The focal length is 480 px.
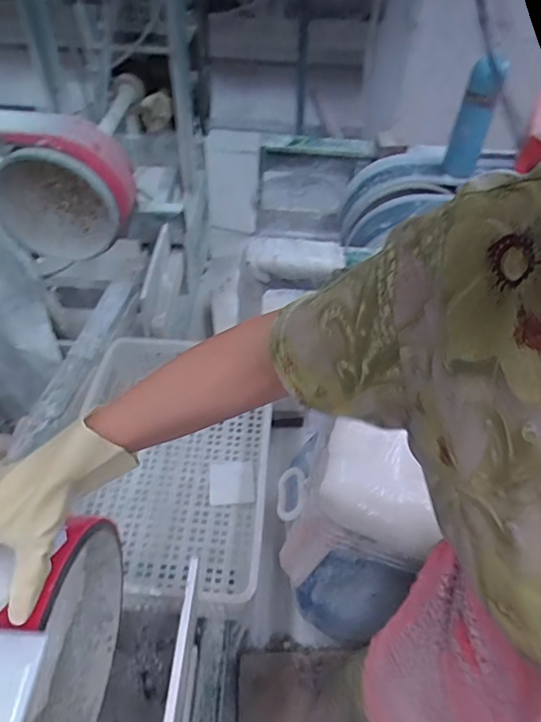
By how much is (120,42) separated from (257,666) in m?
1.635

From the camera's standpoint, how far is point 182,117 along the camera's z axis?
1.648m

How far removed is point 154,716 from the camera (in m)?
1.008

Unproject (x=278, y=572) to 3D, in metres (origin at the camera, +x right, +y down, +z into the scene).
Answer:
(0.018, 0.509, 1.165)

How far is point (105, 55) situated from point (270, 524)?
53.78 inches

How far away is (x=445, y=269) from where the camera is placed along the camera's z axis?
0.227 m

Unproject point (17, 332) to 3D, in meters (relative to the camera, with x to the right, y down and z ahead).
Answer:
(-0.584, -0.065, 1.118)

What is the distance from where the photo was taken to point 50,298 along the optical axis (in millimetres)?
1156

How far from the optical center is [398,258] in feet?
0.860

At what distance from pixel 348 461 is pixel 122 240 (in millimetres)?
1018

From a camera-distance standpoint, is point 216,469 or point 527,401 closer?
point 527,401

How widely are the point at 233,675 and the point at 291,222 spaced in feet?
3.561

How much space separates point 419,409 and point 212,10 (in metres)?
2.209

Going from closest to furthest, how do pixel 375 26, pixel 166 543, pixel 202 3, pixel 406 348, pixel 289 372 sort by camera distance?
pixel 406 348
pixel 289 372
pixel 166 543
pixel 202 3
pixel 375 26

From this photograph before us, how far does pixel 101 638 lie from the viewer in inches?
25.16

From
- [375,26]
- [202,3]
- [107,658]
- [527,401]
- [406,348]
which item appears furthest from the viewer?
[375,26]

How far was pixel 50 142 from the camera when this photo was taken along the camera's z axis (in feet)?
3.175

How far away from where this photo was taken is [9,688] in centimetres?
37.5

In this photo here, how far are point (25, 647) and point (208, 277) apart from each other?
1653 mm

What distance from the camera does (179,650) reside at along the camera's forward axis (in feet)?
1.870

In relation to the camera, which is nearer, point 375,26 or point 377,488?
point 377,488

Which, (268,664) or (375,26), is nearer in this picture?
(268,664)

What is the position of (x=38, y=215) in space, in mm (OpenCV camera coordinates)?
(-530, -333, 1106)
